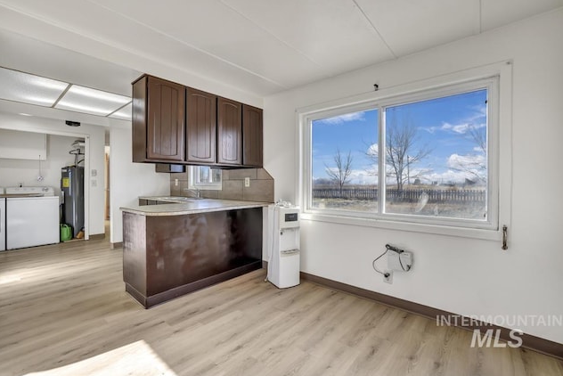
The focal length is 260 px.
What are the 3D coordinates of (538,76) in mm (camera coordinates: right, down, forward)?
(1819, -792, 1839)

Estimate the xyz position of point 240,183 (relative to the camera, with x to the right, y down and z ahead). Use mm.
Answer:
(-619, -61, 3914)

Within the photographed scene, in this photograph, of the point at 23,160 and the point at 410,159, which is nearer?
the point at 410,159

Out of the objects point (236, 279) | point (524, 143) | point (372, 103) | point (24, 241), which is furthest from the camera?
point (24, 241)

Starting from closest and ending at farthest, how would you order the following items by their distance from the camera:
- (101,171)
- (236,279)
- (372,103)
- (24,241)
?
(372,103), (236,279), (24,241), (101,171)

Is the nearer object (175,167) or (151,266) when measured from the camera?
(151,266)

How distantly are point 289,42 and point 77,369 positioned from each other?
281 cm

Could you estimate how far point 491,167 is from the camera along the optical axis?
206cm

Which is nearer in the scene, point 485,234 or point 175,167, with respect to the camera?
point 485,234

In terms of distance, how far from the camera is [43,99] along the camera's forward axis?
3457 millimetres

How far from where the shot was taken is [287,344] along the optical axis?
1.91 meters

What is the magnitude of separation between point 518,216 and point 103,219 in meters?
6.55

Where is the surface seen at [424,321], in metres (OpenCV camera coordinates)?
(1.24, 1.15, 2.24)

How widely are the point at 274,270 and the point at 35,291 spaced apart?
2.61m

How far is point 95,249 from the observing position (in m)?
4.53

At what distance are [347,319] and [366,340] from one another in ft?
1.04

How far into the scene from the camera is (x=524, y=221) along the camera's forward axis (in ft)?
6.22

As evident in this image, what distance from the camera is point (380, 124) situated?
8.77 ft

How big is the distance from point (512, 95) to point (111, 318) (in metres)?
3.71

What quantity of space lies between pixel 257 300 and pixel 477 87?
2751mm

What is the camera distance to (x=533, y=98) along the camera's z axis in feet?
6.10

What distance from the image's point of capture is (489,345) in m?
1.91

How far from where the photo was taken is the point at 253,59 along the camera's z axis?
2.51 metres
